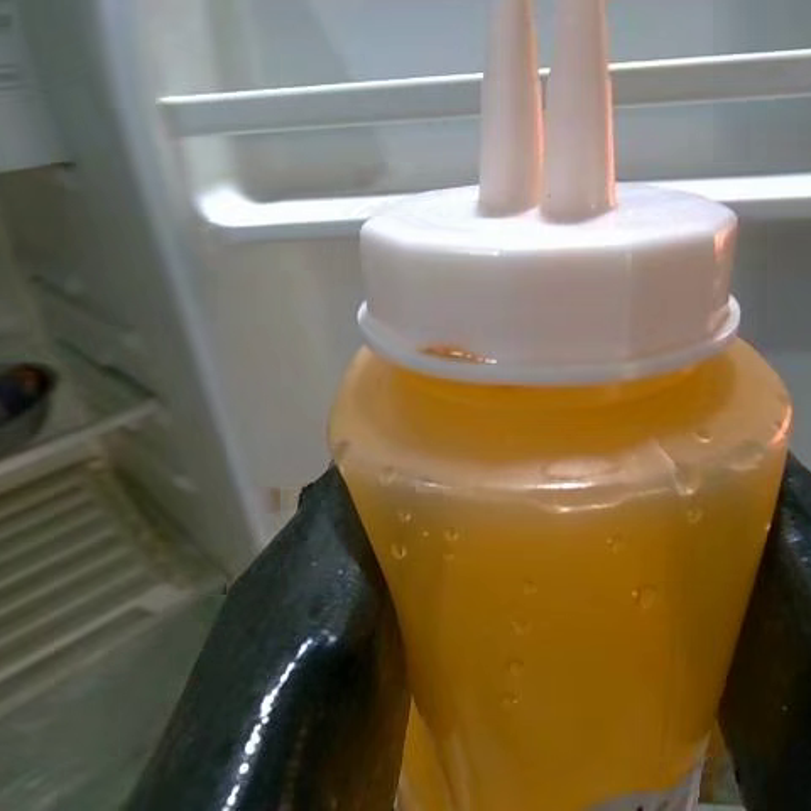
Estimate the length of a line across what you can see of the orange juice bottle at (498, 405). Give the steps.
Real size ≈ 4.5 cm
Edges: (337, 405), (789, 405)
Apparent size = 789 − 337 = 452 px
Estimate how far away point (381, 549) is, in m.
0.063
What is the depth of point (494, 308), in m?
0.057
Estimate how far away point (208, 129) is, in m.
0.275
